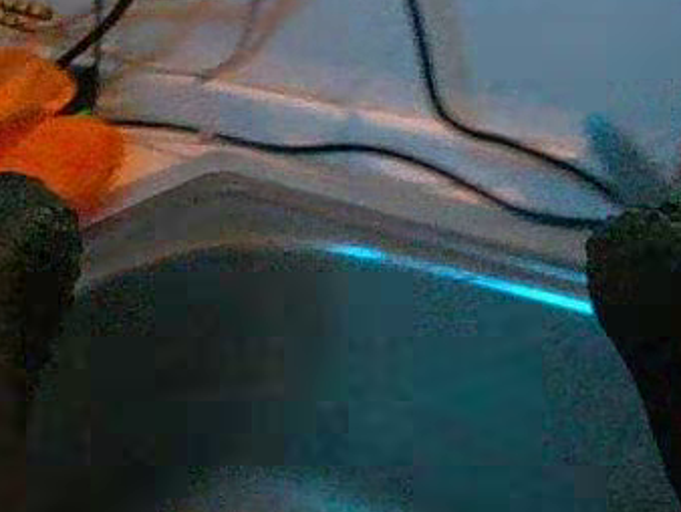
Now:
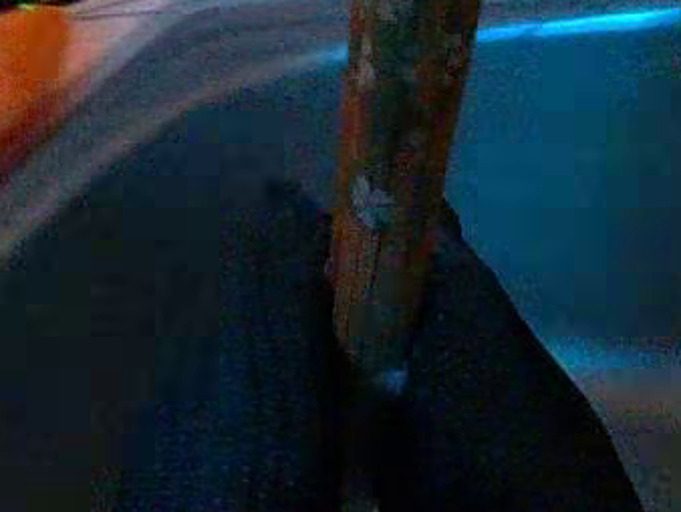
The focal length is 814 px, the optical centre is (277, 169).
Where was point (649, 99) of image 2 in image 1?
[535, 357]
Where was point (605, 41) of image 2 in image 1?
[516, 305]
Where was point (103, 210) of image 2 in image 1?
[113, 304]
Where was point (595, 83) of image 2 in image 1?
[501, 332]
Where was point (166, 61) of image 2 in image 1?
[190, 203]
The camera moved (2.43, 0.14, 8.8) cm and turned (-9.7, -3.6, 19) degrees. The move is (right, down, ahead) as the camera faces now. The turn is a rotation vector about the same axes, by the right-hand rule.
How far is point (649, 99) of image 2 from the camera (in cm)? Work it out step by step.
Match in image 1: (535, 357)
Lens distortion: small
Corrected for the turn = (535, 357) rotated by (9.7, 3.6, -19) degrees = (613, 119)
Shift in x = 613 - 649 = -36 px
Pixels from centre = 613 - 277 = 336 px
Depth = (focal length * move right - pixels from centre * move ahead) / shift = (814 * 2.43 - 336 * 8.8) / (-36) = (1978.02 - 2956.8) / (-36) = -978.78 / (-36) = 27.2 cm
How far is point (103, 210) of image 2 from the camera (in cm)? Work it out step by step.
Match in image 1: (113, 304)
Lens distortion: small
Corrected for the turn = (113, 304) rotated by (9.7, 3.6, -19) degrees = (196, 203)
Shift in x = 196 - 103 = 93 px
Pixels from centre = 196 - 277 = -81 px
Depth = (focal length * move right - pixels from centre * move ahead) / shift = (814 * 2.43 - (-81) * 8.8) / 93 = (1978.02 - (-712.8)) / 93 = 2690.82 / 93 = 28.9 cm
